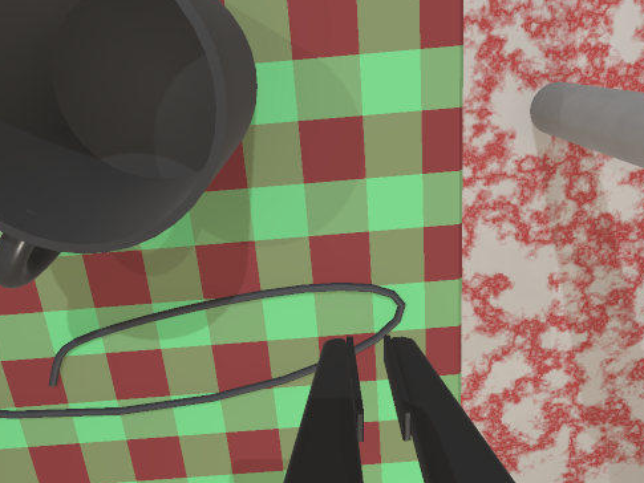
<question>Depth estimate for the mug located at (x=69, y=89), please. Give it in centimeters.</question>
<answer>21.1</answer>
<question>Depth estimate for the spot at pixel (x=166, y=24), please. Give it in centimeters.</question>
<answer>20.3</answer>
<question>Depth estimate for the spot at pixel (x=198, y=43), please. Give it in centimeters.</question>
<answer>20.6</answer>
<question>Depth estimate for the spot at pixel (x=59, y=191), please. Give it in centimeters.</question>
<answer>18.0</answer>
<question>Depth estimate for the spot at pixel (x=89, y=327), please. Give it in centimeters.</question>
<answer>25.5</answer>
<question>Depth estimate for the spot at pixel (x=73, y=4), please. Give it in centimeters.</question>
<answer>19.8</answer>
